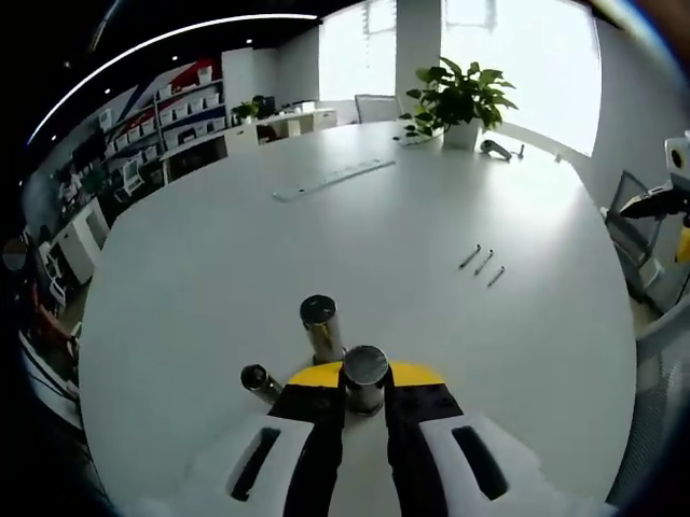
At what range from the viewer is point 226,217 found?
32.4cm

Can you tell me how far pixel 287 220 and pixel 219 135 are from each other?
259.8 cm

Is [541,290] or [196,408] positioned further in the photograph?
[541,290]

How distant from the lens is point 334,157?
1.761 feet

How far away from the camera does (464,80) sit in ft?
1.821

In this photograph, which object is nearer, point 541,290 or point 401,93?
point 541,290

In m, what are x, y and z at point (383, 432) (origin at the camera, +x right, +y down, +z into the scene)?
(0.013, 0.108, 0.117)

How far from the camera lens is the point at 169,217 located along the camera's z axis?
348 mm

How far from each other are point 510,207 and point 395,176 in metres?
0.234

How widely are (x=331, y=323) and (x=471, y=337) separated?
0.123m

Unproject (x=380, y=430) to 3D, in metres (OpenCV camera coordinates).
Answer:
(0.011, 0.106, 0.118)

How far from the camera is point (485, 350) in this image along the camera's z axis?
0.157m

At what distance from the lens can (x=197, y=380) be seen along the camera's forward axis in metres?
0.132

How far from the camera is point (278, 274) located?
22.6cm

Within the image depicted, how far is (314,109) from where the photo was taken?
3022 mm

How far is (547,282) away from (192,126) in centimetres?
521.3

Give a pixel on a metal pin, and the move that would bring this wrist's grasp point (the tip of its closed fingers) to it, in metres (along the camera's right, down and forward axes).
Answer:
(363, 366), offset (-0.003, -0.012, -0.020)

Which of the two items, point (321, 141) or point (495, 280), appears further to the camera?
point (321, 141)
